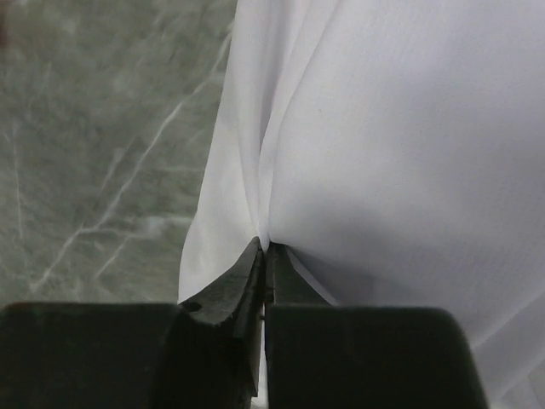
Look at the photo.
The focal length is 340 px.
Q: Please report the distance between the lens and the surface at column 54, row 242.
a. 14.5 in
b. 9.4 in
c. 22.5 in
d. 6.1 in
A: b. 9.4 in
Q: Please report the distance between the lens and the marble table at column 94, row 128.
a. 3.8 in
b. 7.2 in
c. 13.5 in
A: b. 7.2 in
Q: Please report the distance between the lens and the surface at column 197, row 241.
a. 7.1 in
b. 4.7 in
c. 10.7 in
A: a. 7.1 in
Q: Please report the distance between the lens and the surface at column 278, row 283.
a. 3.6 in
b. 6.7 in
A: a. 3.6 in
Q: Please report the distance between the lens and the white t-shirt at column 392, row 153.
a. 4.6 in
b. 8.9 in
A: a. 4.6 in
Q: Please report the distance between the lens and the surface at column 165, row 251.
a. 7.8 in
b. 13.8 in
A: a. 7.8 in
